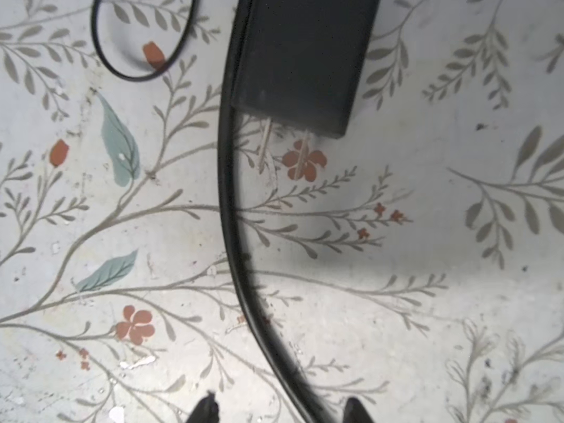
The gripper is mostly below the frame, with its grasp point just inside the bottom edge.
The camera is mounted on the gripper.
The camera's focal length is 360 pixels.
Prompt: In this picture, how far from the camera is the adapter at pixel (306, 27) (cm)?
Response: 10.2 centimetres

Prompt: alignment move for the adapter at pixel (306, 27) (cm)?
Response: 0.9 centimetres right, 8.7 centimetres up

